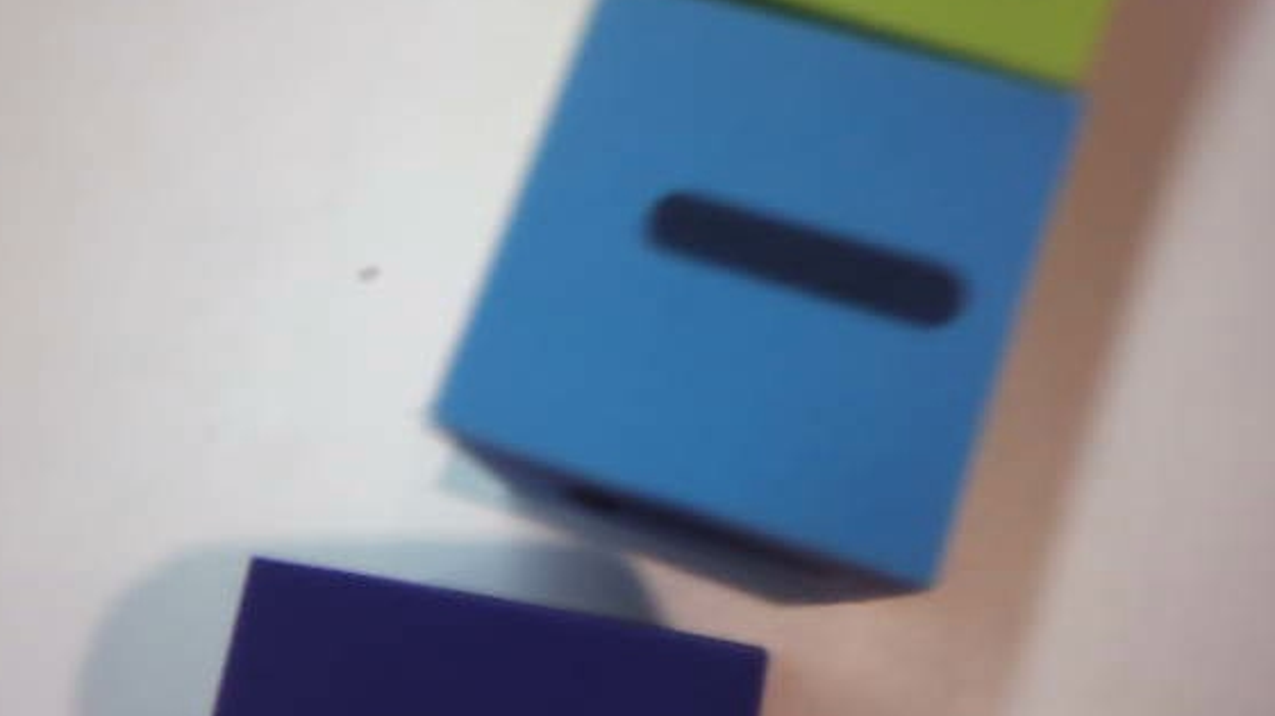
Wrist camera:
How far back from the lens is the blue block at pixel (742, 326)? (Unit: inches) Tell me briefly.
The camera is separated from the blue block at pixel (742, 326) by 3.9 inches.

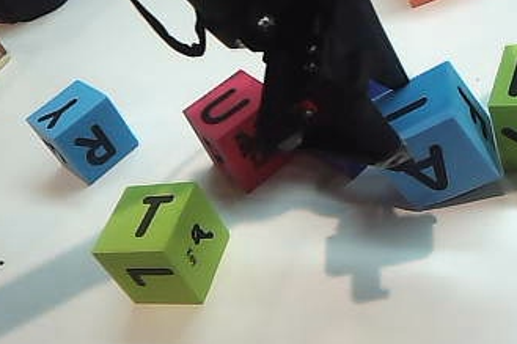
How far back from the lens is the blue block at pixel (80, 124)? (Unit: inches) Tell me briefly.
The camera is separated from the blue block at pixel (80, 124) by 20.5 inches.

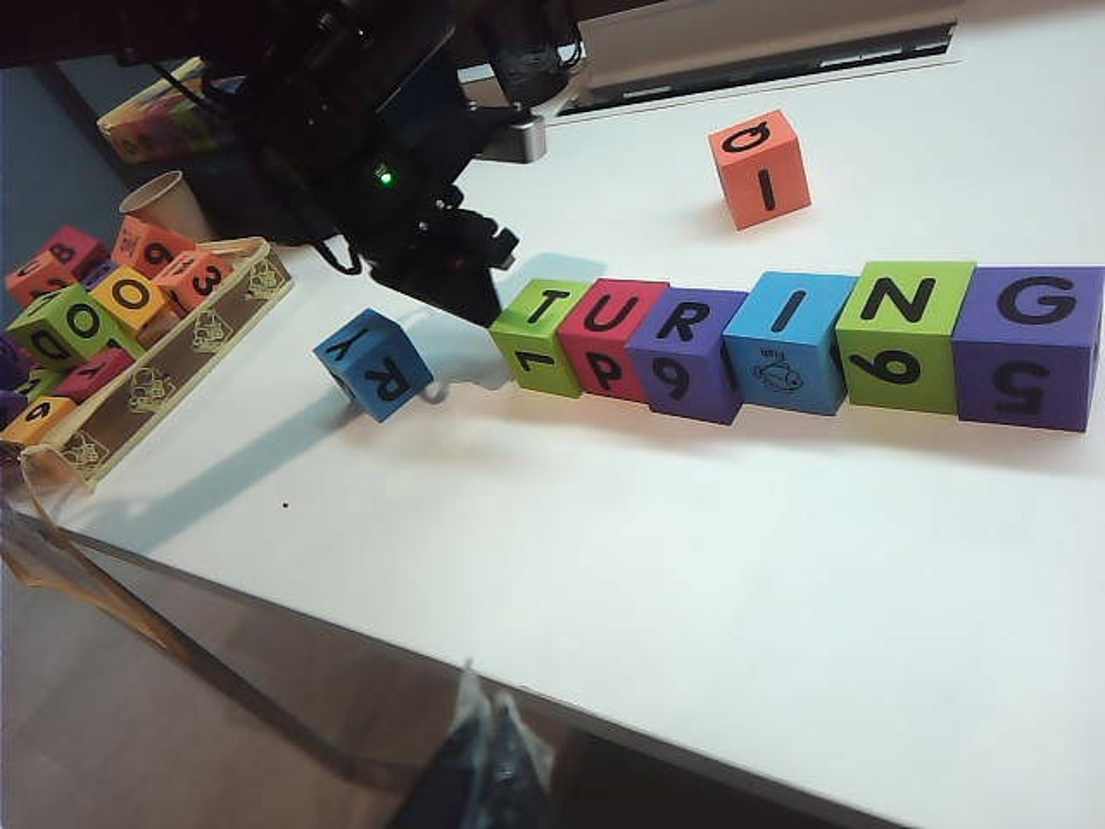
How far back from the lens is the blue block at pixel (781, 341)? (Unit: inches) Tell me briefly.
The camera is separated from the blue block at pixel (781, 341) by 14.7 inches.

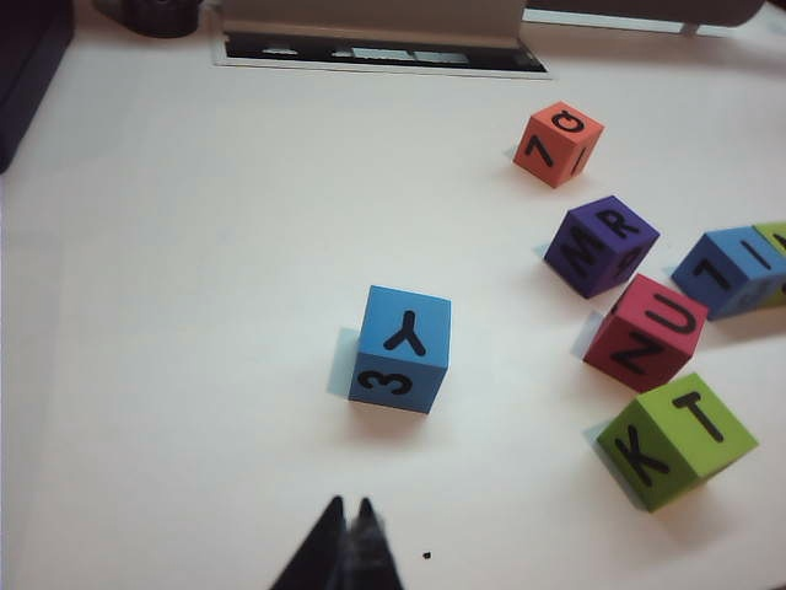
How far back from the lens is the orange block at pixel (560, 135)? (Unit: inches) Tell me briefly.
The camera is separated from the orange block at pixel (560, 135) by 19.3 inches.

